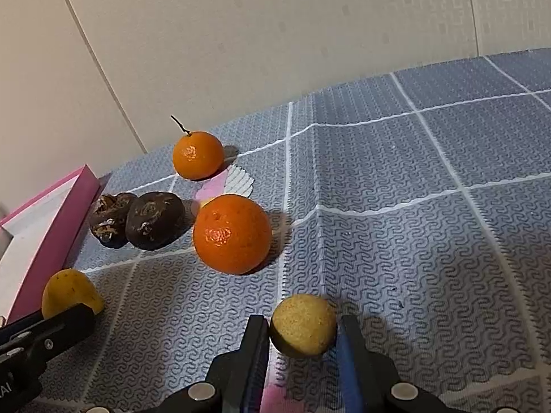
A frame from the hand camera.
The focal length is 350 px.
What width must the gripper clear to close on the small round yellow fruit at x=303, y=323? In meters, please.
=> 0.023 meters
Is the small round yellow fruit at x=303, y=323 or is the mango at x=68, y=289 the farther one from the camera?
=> the mango
